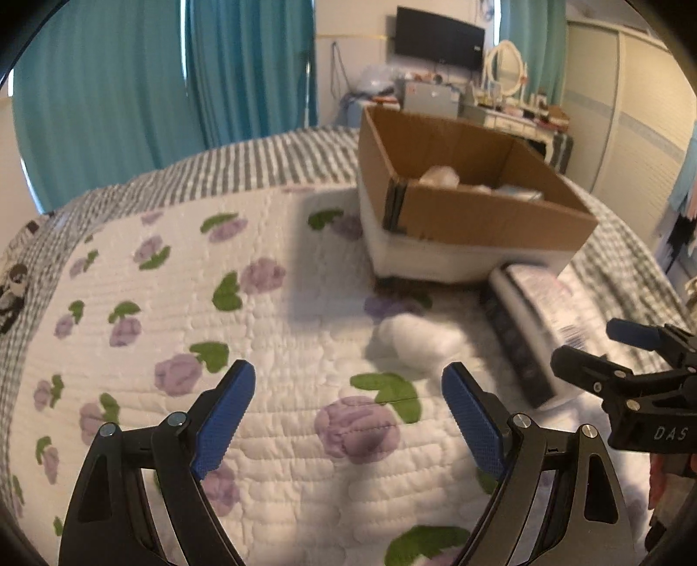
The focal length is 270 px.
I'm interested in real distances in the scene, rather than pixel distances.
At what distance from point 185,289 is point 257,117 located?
2.016 m

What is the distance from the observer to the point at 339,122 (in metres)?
1.754

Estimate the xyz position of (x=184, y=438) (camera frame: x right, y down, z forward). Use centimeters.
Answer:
(-4.9, 4.4, 6.2)

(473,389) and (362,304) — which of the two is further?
(362,304)

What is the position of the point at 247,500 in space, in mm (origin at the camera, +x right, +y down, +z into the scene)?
(-60, 127, 119)

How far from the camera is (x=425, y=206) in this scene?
0.152 m

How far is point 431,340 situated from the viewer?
0.162 meters

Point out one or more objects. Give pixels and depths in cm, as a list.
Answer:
- white tuft (418, 343): 16.3 cm

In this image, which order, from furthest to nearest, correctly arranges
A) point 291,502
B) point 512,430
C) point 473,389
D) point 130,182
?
point 130,182 → point 291,502 → point 473,389 → point 512,430

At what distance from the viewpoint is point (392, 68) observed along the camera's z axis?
142.1 cm

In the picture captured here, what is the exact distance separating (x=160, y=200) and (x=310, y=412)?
414mm

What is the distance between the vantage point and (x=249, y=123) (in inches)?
66.09

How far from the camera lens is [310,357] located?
0.187 meters

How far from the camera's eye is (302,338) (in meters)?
0.198

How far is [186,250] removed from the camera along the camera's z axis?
0.890 feet

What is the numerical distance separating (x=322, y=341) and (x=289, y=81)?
2101 millimetres

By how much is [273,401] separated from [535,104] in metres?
2.728

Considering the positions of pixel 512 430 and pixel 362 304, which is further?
pixel 362 304
